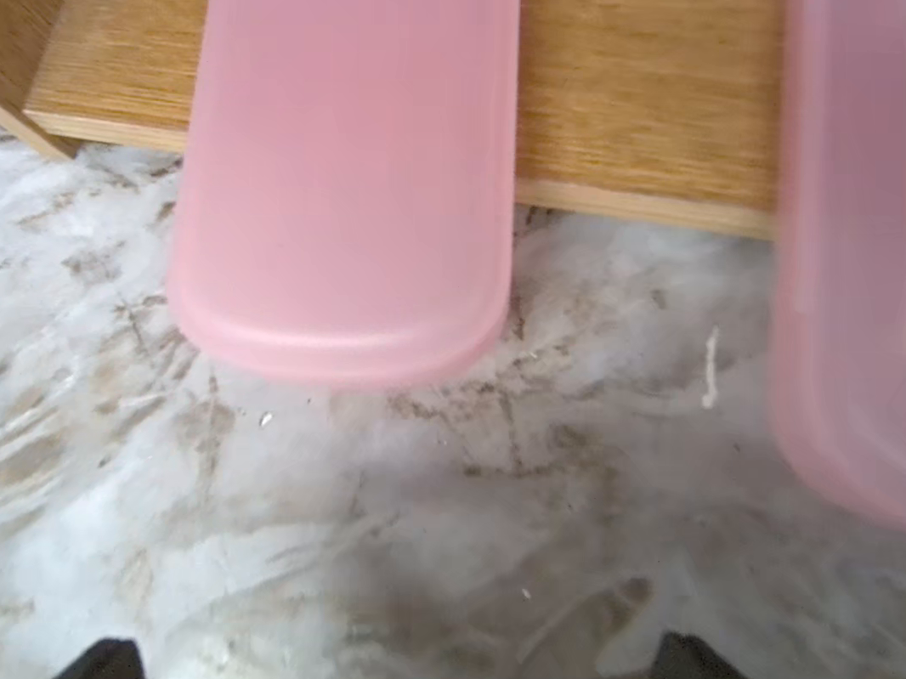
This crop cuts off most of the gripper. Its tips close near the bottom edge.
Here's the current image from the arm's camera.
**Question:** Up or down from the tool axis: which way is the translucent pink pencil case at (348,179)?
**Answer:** Up

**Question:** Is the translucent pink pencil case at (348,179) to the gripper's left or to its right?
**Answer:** Left

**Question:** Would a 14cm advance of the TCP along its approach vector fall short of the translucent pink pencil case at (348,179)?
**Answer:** Nope

